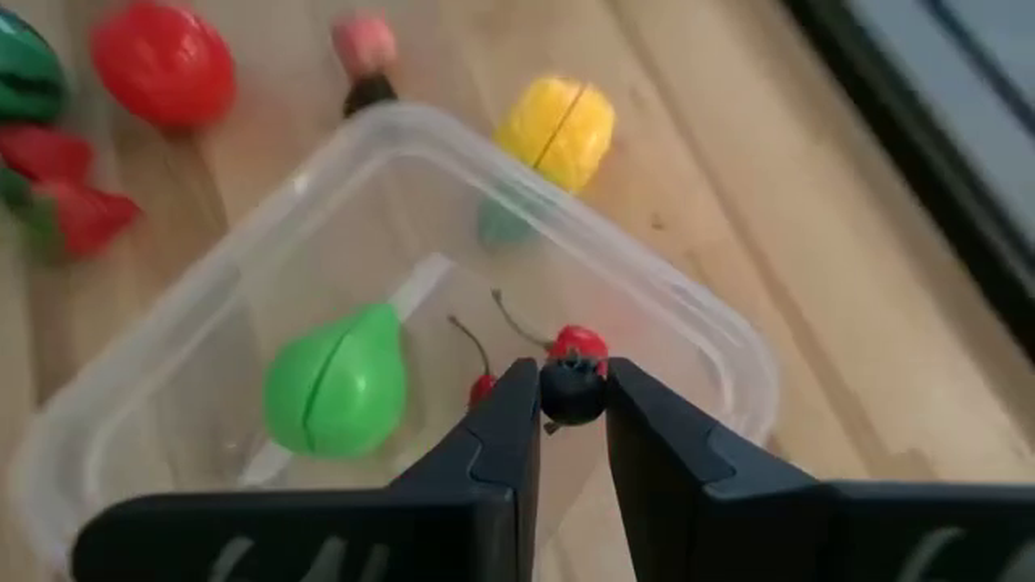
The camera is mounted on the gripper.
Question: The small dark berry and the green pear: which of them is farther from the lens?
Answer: the green pear

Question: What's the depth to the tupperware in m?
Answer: 0.239 meters

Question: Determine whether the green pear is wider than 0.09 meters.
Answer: no

